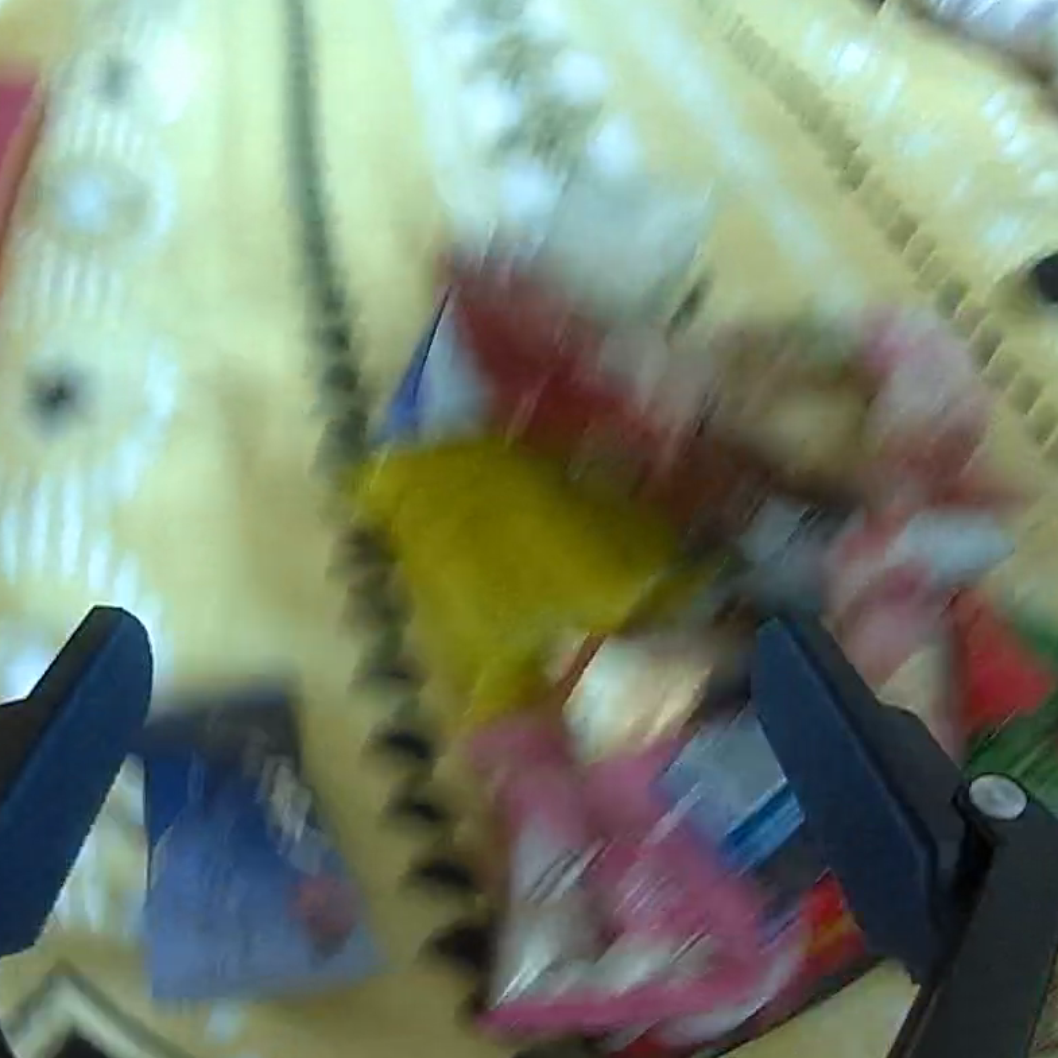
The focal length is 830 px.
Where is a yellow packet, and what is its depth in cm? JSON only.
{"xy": [510, 551], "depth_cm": 19.9}
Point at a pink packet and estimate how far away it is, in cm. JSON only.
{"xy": [590, 902], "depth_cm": 13.8}
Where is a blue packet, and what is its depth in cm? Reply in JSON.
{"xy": [240, 875], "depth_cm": 14.4}
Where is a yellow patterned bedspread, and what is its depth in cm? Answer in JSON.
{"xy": [213, 201], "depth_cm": 29.6}
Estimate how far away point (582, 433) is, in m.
0.222
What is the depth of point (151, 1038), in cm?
11.6
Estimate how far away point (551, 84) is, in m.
0.424
